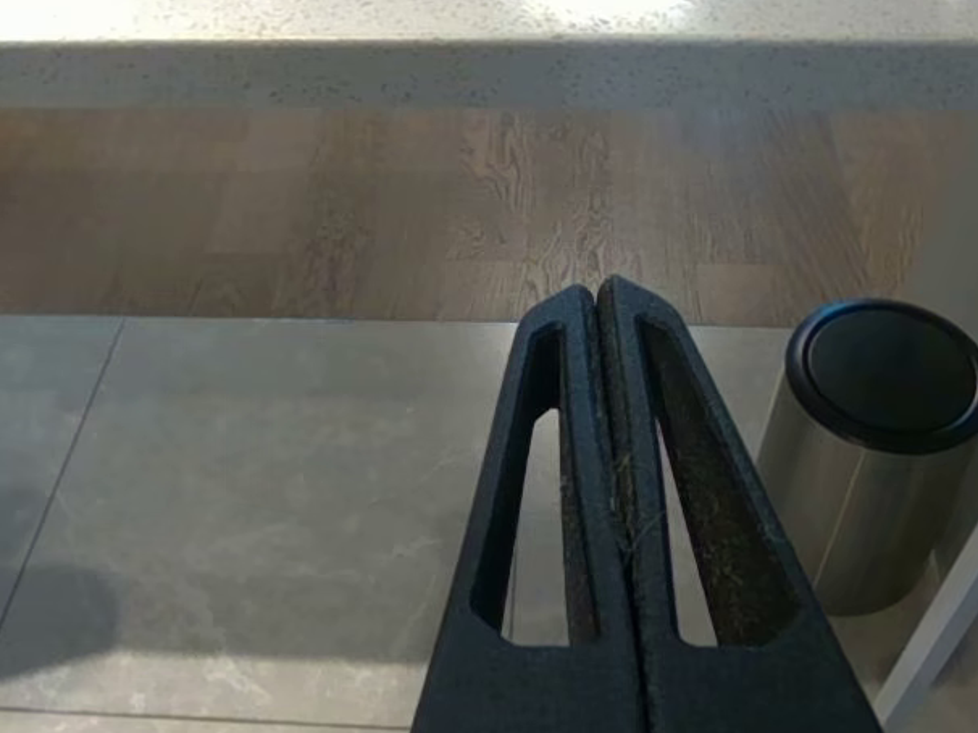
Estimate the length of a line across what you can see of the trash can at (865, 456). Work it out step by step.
Physical span: about 19.4 cm
Opposite edges: (769, 419), (955, 492)
Apparent span = sqrt((955 - 769)^2 + (492 - 419)^2) = 200 px
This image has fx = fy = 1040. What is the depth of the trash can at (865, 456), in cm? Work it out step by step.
Depth = focal length * physical span / apparent span = 1040 * 19.4 / 200 = 100.9 cm
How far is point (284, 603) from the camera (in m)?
1.20
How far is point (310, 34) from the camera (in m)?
0.48
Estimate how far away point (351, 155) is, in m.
1.74
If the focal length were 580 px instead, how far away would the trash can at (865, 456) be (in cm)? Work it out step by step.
Depth = focal length * physical span / apparent span = 580 * 19.4 / 200 = 56.3 cm
